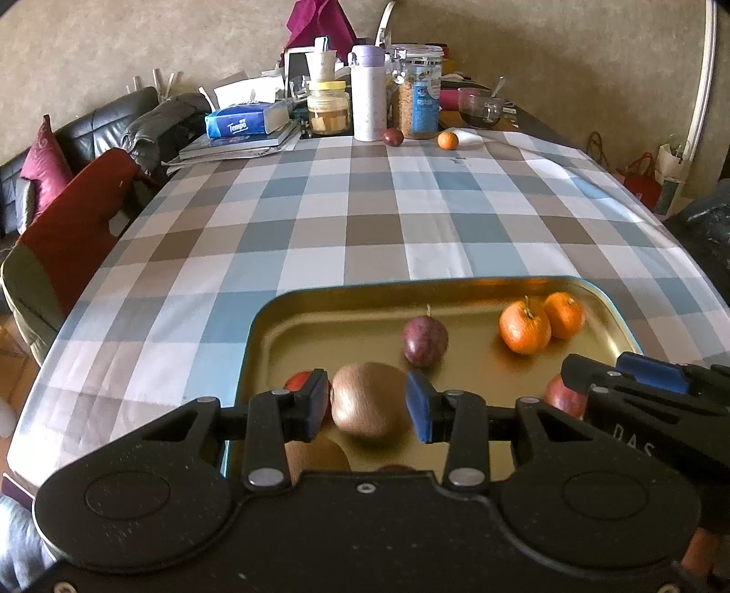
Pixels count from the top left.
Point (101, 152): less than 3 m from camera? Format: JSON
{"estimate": true}
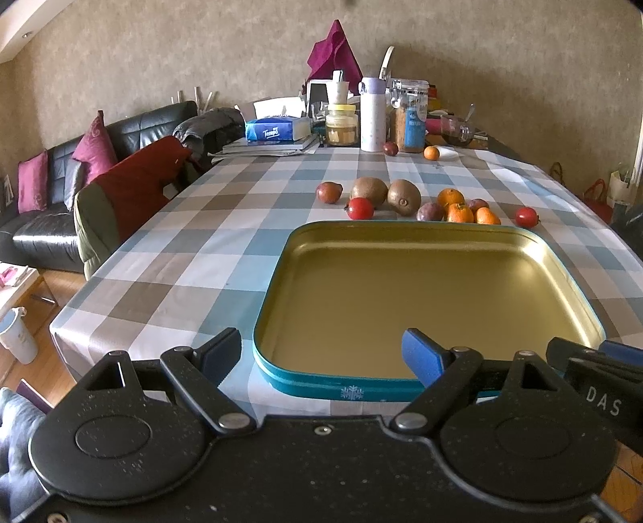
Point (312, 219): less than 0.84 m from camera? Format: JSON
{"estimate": true}
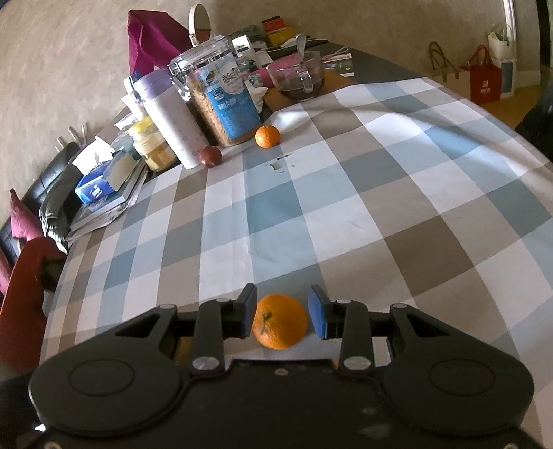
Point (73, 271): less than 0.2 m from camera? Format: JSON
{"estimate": false}
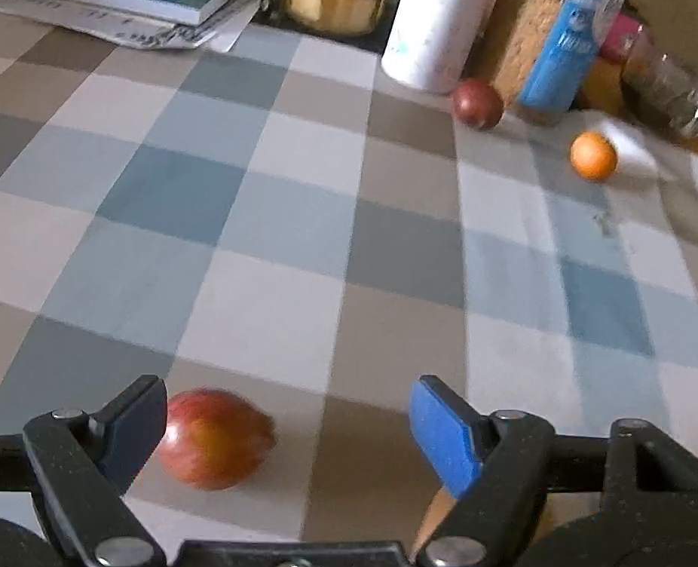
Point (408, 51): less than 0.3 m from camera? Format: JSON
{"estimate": false}
